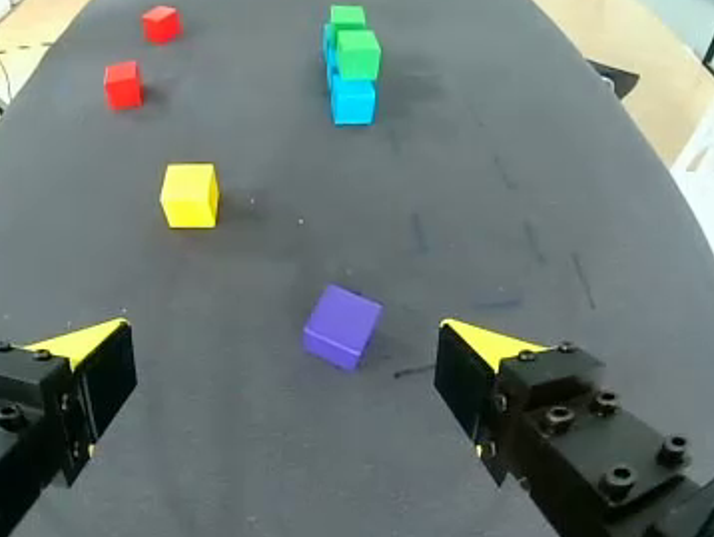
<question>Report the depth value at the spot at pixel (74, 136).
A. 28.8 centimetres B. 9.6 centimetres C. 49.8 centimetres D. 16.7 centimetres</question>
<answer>A</answer>
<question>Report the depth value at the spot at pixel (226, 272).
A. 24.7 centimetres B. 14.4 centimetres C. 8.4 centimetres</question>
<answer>A</answer>
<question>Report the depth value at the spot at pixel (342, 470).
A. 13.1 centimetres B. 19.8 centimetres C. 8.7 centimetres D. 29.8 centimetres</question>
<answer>B</answer>
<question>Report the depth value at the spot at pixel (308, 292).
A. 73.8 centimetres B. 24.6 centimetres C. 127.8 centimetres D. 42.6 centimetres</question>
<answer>B</answer>
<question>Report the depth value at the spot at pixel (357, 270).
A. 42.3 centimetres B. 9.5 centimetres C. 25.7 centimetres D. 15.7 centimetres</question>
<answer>C</answer>
